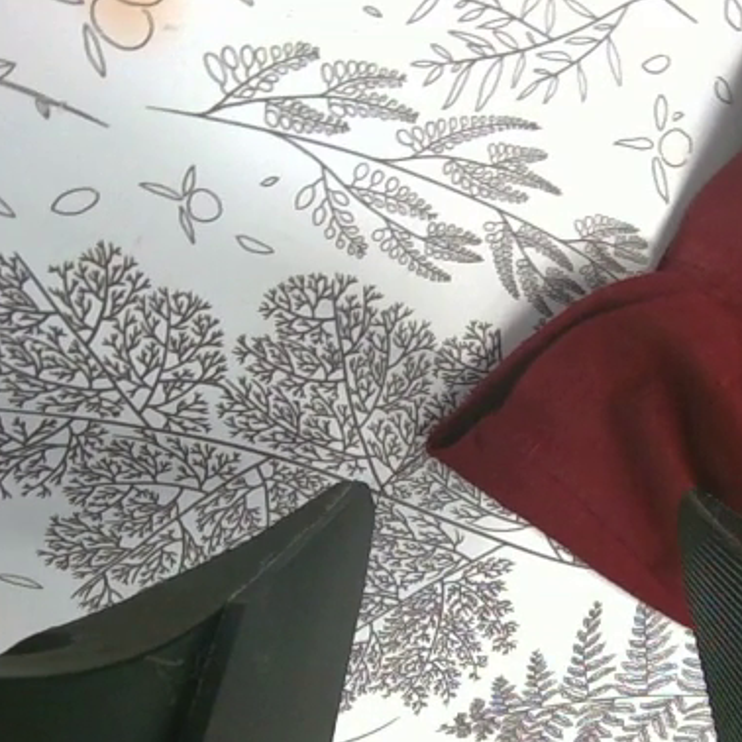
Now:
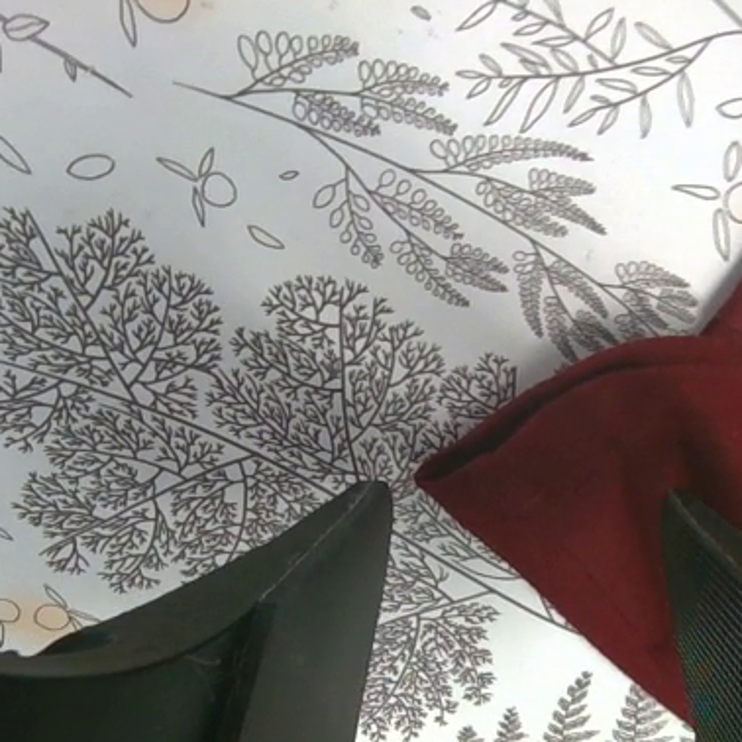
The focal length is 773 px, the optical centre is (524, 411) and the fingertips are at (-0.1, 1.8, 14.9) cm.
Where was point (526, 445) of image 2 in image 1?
[519, 401]
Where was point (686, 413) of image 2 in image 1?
[654, 345]
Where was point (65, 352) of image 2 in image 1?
[72, 389]
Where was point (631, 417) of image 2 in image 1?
[607, 358]
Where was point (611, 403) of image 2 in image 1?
[589, 349]
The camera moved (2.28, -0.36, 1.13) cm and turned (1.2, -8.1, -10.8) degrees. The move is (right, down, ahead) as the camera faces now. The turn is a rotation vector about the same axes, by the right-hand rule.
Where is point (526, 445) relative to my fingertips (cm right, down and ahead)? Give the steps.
In image 1: (519, 401)
Lens distortion: small
Corrected for the turn = (519, 401) rotated by (-1.2, 8.1, 10.8) degrees = (629, 427)
Disparity in x = 629 - 526 = 103 px
Pixels from centre = 629 - 524 = 105 px
Depth = (focal length * move right - pixels from centre * move ahead) / disparity = (773 * 2.28 - 105 * 1.13) / 103 = (1762.44 - 118.65) / 103 = 1643.79 / 103 = 16.0 cm
Right of the camera = (x - centre x) * depth / focal length = (526 - 524) * 16.0 / 773 = 0.0 cm
Down from the camera = (y - centre y) * depth / focal length = (445 - 411) * 16.0 / 773 = 0.7 cm
From the fingertips = (right, down, depth) - fingertips = (0.0, 0.7, 16.0) - (-0.1, 1.8, 14.9) = (0.1, -1.1, 1.1) cm
Would the fingertips close on that exact spot? maybe
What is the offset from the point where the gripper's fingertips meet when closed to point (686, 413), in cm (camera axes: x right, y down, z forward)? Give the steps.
In image 1: (654, 345)
Lens distortion: small
Corrected for the turn = (654, 345) rotated by (-1.2, 8.1, 10.8) degrees = (778, 396)
Disparity in x = 778 - 686 = 92 px
Pixels from centre = 778 - 524 = 254 px
Depth = (focal length * move right - pixels from centre * move ahead) / disparity = (773 * 2.28 - 254 * 1.13) / 92 = (1762.44 - 287.02) / 92 = 1475.42 / 92 = 16.0 cm
Right of the camera = (x - centre x) * depth / focal length = (686 - 524) * 16.0 / 773 = 3.4 cm
Down from the camera = (y - centre y) * depth / focal length = (413 - 411) * 16.0 / 773 = 0.0 cm
From the fingertips = (right, down, depth) - fingertips = (3.4, 0.0, 16.0) - (-0.1, 1.8, 14.9) = (3.5, -1.8, 1.1) cm
Would the fingertips close on that exact spot? no
